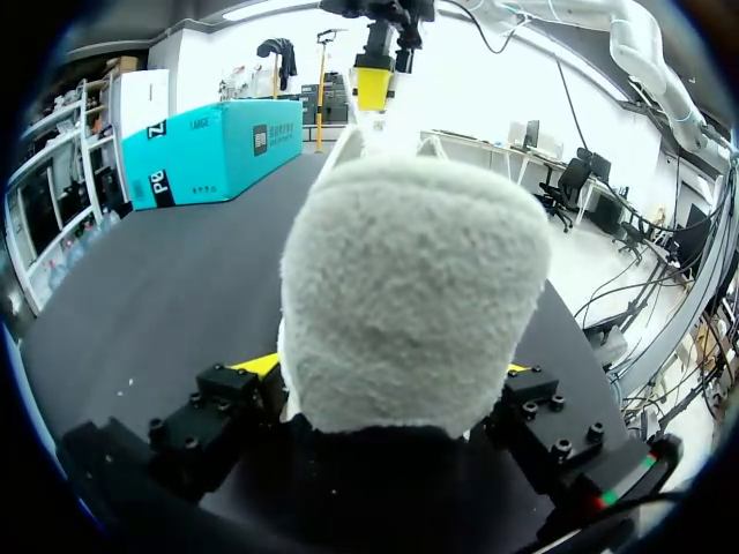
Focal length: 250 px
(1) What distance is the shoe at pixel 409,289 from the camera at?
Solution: roughly 4.6 centimetres
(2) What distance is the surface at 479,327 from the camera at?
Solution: roughly 4.7 centimetres
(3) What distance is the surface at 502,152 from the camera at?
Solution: roughly 234.3 centimetres
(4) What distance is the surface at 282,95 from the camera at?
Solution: roughly 198.8 centimetres
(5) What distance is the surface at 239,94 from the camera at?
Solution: roughly 214.3 centimetres
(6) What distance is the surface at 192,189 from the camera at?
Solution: roughly 29.2 centimetres
